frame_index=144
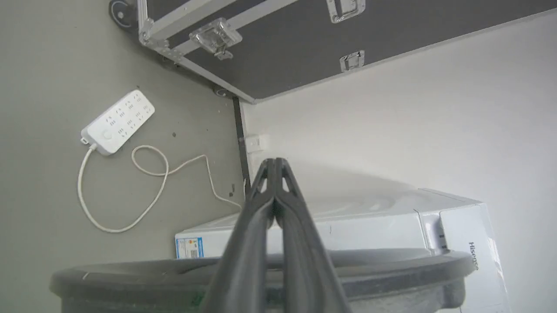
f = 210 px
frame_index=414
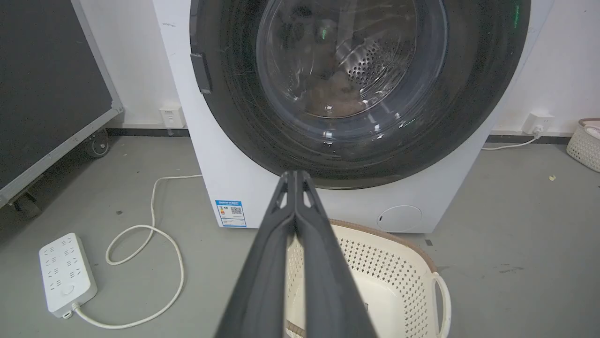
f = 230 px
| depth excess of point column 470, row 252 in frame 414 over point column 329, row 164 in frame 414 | 7 inches |
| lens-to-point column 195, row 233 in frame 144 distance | 29 inches |
